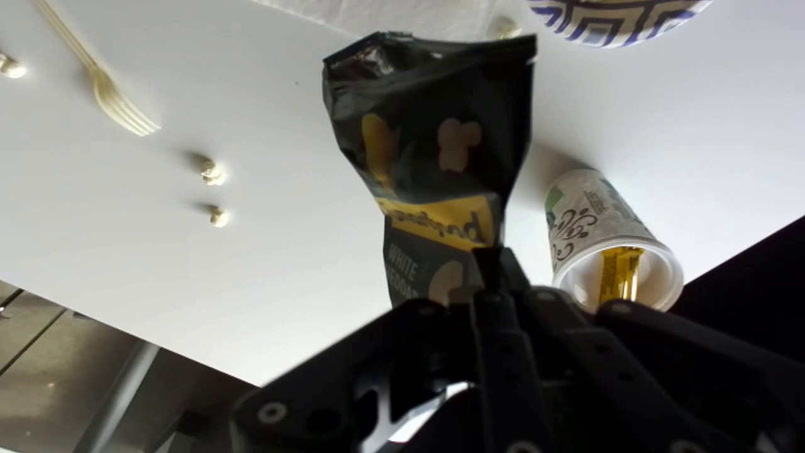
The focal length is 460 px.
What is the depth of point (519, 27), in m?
0.34
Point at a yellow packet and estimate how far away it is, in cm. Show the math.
Position in the image: (621, 274)
Endpoints: (601, 274), (637, 277)
Span in the image = √((637 - 601)² + (277 - 274)²) = 36 px
Physical span ≈ 2.4 cm
Depth = focal length · physical span / span in the image = 460 · 2.4 / 36 = 30.7 cm
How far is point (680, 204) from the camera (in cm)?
42.6
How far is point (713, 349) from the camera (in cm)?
10.4
